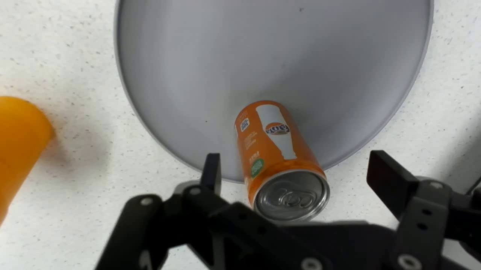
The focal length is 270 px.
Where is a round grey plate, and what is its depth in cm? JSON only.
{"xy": [188, 75], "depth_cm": 24.0}
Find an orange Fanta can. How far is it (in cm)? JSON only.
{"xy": [274, 146], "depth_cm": 19.6}
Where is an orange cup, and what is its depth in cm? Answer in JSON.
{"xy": [19, 138], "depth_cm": 20.3}
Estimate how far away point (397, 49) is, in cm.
25.2
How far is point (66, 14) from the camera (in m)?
0.206
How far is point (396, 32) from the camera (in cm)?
24.4
